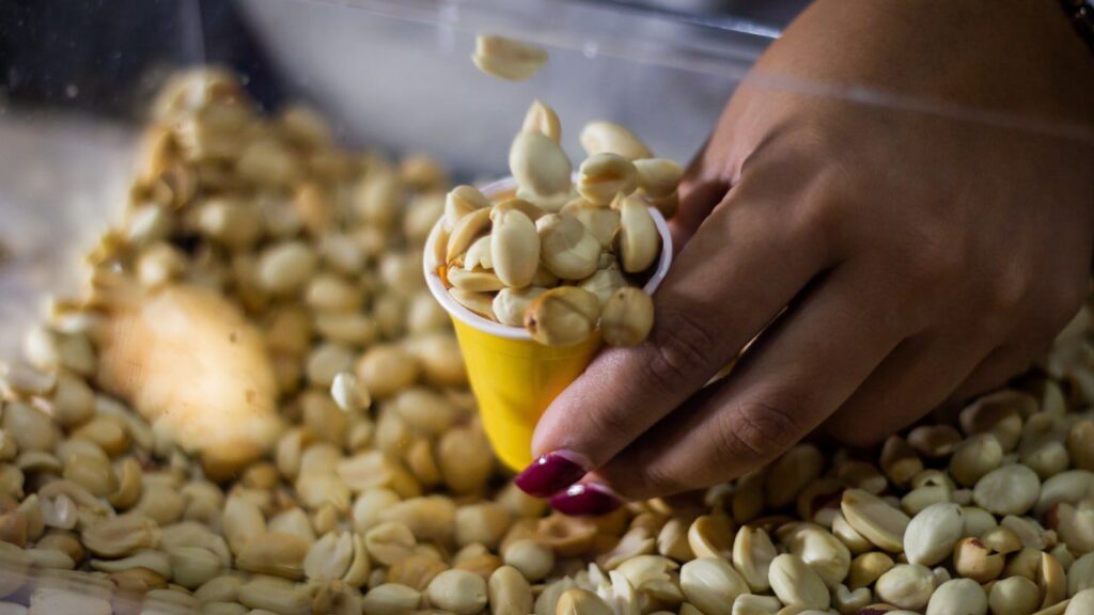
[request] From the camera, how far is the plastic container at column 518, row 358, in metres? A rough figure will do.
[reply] 0.32
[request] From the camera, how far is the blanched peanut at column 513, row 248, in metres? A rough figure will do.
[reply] 0.31
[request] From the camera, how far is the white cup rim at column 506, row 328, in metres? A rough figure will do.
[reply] 0.32
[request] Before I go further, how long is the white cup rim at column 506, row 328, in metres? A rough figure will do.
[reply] 0.05
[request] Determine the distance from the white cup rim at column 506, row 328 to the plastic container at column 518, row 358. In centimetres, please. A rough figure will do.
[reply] 1
